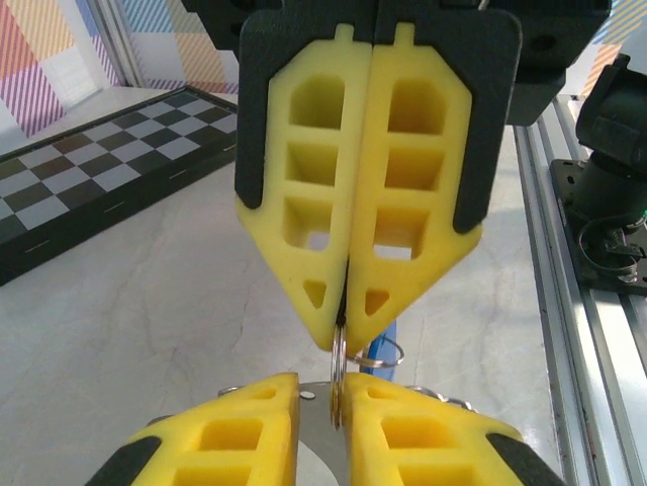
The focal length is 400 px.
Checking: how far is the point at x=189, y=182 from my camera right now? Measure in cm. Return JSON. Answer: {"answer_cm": 48.3}
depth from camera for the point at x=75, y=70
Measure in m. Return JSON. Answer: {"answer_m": 0.691}
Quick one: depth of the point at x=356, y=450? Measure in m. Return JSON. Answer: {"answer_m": 0.066}
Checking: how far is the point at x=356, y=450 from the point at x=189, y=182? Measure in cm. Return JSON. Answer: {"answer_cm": 46.1}
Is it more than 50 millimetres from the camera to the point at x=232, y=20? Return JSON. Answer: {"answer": true}
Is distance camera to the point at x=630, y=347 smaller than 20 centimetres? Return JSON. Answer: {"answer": false}
